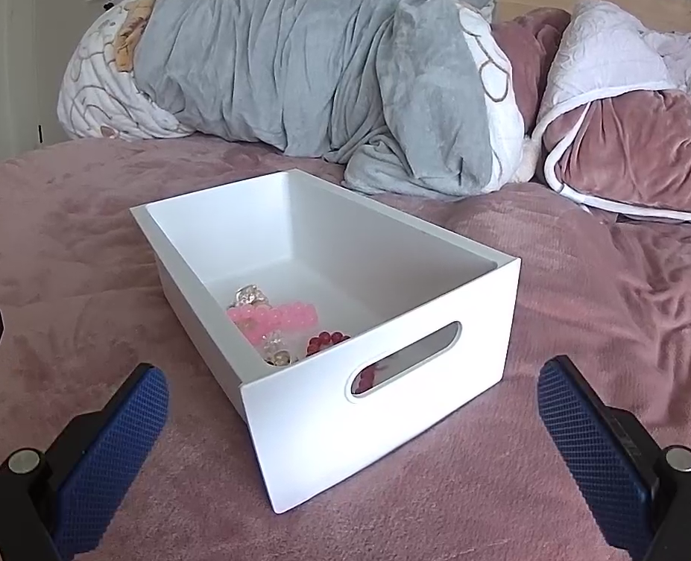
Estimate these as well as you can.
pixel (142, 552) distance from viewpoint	19.5 centimeters
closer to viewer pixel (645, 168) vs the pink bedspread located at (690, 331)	the pink bedspread located at (690, 331)
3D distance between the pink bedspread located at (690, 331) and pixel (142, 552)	58.6 centimeters
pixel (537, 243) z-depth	50.6 centimeters
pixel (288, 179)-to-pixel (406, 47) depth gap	17.7 centimeters
